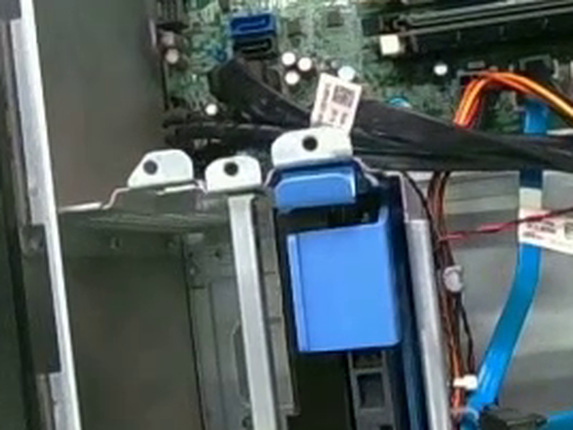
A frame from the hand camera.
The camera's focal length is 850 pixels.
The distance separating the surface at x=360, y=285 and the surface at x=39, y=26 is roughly 12 cm.
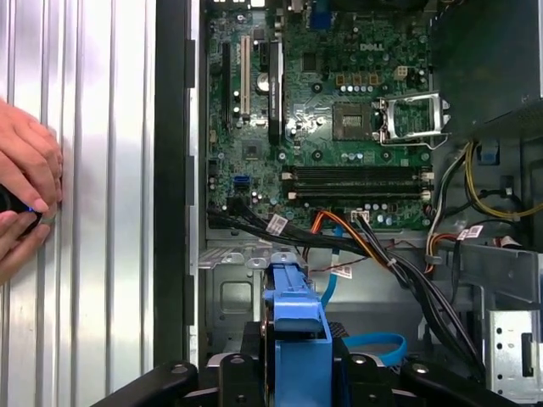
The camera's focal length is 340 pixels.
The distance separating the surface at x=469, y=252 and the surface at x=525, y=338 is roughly 9 cm.
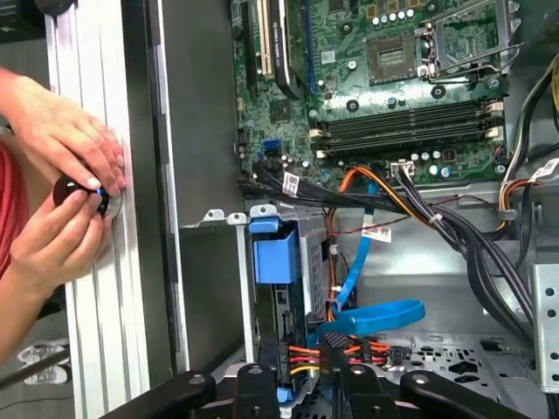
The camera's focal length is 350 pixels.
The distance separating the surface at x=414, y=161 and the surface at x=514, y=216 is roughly 9 cm.
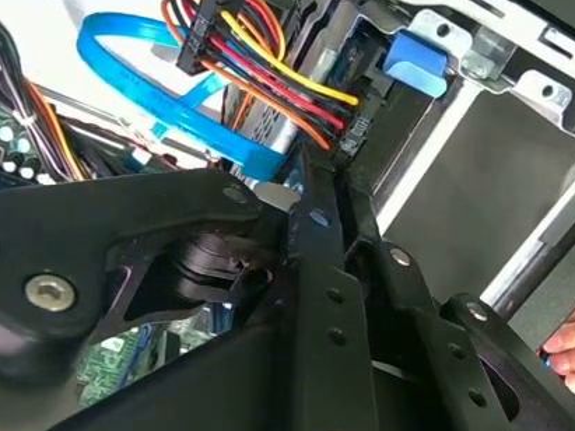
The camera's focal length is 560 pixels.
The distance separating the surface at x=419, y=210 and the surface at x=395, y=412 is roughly 20 cm.
